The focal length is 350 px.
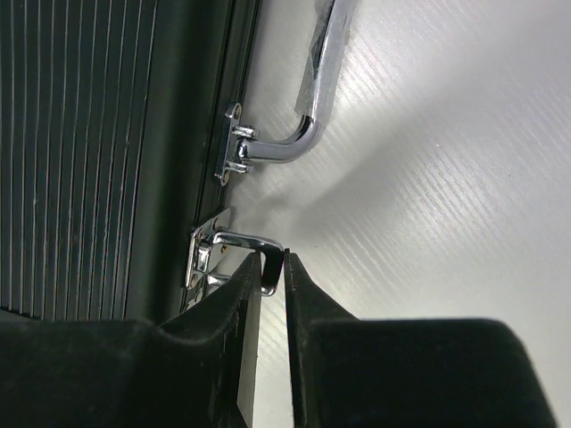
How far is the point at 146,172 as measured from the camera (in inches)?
4.73

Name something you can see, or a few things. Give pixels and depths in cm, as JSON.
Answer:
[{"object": "chrome latch", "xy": [224, 245], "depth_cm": 16.2}, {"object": "handle", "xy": [312, 89], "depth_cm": 15.5}]

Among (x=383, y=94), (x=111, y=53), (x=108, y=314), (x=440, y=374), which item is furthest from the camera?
(x=383, y=94)

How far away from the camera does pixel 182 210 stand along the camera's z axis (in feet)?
0.424

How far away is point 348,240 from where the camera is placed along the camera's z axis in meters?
0.178

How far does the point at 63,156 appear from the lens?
0.409ft

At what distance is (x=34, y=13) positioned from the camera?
114mm

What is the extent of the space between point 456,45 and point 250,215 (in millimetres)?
123

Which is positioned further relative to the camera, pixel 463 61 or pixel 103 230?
pixel 463 61

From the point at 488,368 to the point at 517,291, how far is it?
0.171 meters

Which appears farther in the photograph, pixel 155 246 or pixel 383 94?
pixel 383 94

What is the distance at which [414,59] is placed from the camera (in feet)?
0.503

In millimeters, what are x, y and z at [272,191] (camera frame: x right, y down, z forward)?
(-8, -13, 178)

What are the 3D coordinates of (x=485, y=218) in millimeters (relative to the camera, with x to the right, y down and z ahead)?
(94, 1, 165)

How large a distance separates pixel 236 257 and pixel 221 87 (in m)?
0.087

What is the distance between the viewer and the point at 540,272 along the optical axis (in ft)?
0.549

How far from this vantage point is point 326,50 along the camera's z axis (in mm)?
150
